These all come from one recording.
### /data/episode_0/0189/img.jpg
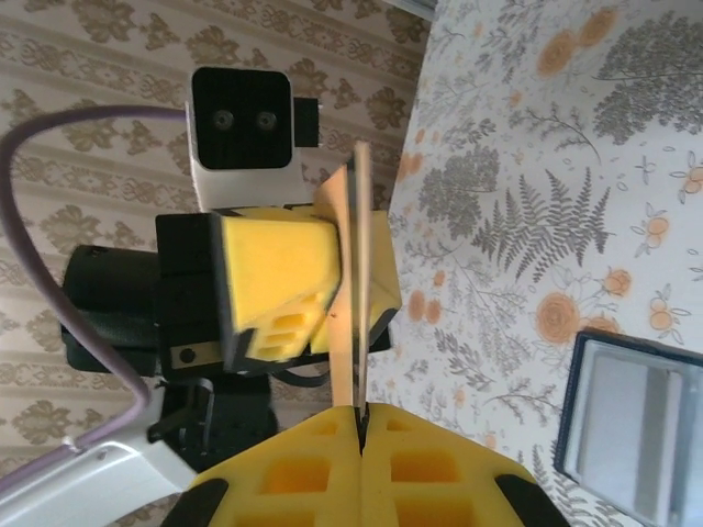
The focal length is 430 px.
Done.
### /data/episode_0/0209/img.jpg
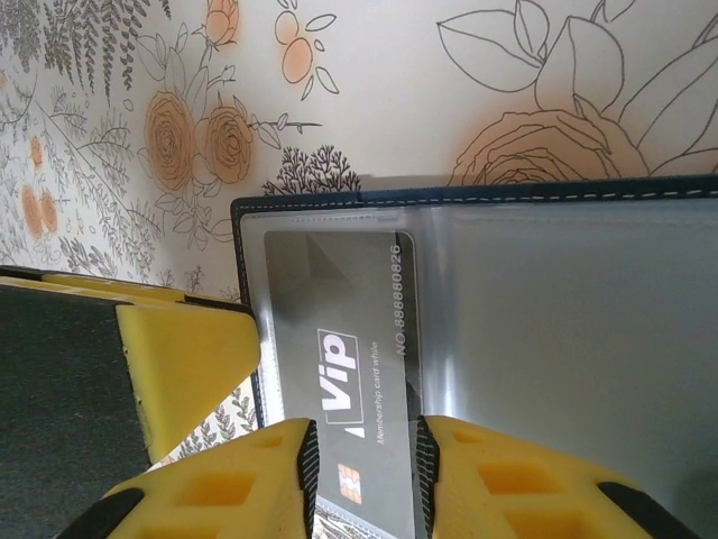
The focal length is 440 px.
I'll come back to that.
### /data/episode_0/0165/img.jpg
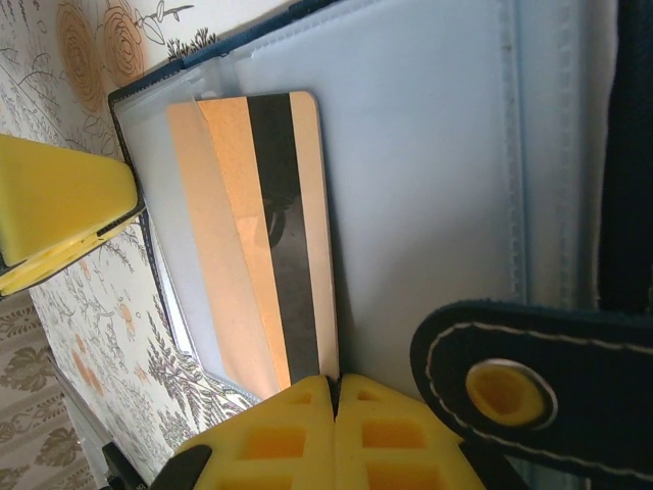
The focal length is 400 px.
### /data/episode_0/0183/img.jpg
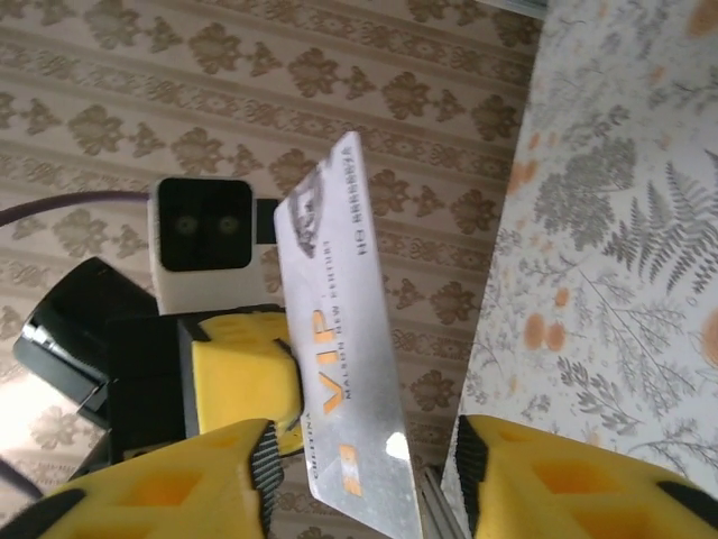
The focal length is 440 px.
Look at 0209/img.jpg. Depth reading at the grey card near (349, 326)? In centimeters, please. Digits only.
12.1
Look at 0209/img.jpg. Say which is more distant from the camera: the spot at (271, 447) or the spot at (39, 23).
spot at (39, 23)
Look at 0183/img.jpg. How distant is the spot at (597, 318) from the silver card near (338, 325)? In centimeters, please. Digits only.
34.1
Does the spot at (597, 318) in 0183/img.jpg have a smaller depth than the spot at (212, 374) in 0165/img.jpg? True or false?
False.
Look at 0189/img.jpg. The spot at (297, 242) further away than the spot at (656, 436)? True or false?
False.
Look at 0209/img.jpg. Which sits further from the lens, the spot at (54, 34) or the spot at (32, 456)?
spot at (54, 34)
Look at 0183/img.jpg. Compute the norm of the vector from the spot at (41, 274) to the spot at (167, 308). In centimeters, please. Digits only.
53.1
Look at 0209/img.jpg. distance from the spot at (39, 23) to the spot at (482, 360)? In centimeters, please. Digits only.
29.1
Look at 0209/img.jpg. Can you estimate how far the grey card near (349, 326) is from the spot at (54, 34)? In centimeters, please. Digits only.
23.7
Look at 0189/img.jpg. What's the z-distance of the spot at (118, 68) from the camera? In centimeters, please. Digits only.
55.9
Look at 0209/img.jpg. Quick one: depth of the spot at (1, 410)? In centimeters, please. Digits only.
8.4
